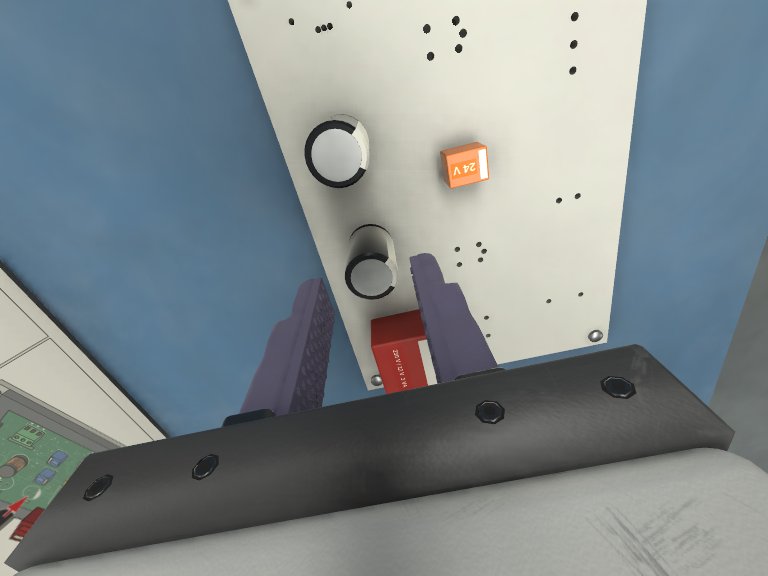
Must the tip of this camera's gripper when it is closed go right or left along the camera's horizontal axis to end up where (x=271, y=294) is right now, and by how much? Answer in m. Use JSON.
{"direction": "left", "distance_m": 0.066}

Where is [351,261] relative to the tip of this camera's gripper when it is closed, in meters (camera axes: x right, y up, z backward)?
(-0.009, 0.011, -0.004)

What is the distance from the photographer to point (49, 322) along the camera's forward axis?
21.8cm

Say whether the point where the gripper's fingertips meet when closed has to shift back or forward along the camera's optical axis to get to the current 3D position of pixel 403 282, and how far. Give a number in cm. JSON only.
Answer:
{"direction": "forward", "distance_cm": 5.5}

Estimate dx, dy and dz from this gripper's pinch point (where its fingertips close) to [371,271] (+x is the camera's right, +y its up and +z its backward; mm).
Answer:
(0, 7, -6)

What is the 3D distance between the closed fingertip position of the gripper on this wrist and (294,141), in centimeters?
8.1

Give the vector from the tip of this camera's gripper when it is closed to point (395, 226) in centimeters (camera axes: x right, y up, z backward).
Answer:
(1.2, 3.3, -3.8)

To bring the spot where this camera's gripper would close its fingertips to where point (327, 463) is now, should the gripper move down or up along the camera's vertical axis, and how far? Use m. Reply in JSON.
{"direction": "down", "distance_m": 0.029}

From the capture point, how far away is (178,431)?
28.2 cm

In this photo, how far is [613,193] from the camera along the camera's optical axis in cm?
18.6

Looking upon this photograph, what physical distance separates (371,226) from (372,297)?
4.2cm

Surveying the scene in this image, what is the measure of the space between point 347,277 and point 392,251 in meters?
0.027

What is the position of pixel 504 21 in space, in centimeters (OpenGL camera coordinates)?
(5.1, 11.4, -14.7)

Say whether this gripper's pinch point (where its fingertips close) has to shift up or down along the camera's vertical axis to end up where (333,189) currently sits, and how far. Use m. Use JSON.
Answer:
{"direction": "up", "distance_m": 0.050}

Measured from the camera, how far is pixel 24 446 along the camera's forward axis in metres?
0.209

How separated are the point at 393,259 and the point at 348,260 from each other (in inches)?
0.83

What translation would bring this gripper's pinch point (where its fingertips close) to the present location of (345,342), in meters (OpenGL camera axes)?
(-0.021, -0.039, -0.091)

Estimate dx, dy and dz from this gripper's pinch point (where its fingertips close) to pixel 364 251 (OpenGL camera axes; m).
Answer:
(-0.003, 0.016, -0.004)

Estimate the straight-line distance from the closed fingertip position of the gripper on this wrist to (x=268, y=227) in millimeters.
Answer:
85

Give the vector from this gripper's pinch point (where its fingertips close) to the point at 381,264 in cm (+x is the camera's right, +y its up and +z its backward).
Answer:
(0.5, 1.0, -0.4)
